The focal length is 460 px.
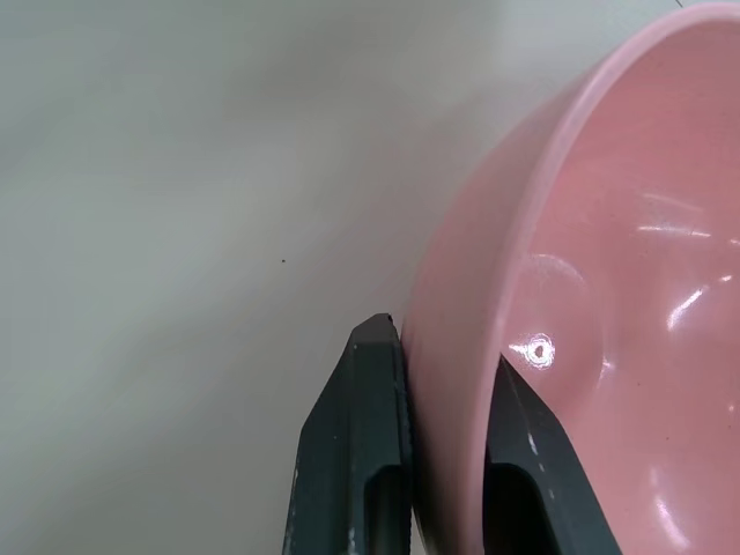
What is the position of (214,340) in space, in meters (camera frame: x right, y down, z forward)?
(-0.040, 0.017, 0.121)

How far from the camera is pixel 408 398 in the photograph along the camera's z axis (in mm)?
71

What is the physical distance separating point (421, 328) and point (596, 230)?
0.270 ft

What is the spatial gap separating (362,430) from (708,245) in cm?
12.4

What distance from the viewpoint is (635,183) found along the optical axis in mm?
121

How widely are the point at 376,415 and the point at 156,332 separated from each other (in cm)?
7.9

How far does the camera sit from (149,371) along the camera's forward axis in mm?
116

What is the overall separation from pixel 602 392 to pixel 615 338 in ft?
0.055

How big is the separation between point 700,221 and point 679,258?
1.2cm

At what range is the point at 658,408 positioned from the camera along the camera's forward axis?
5.40 inches

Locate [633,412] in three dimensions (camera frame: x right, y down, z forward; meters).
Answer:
(0.081, 0.041, 0.137)

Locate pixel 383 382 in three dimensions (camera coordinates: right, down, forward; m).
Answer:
(0.003, 0.016, 0.068)

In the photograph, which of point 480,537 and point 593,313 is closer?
point 480,537

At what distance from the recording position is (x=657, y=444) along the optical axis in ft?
0.448

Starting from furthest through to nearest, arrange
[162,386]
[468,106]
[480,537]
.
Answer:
[468,106]
[162,386]
[480,537]

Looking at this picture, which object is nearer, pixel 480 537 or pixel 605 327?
pixel 480 537

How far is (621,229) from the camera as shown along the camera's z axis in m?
0.128

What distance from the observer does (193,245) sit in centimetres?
12.5

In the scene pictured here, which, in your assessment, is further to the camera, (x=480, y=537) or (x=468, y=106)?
(x=468, y=106)

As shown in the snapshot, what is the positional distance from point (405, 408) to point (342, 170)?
0.088 m

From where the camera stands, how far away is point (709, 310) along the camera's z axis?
136 millimetres

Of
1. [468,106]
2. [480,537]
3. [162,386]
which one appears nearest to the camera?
[480,537]

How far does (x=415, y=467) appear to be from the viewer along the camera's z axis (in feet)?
0.220
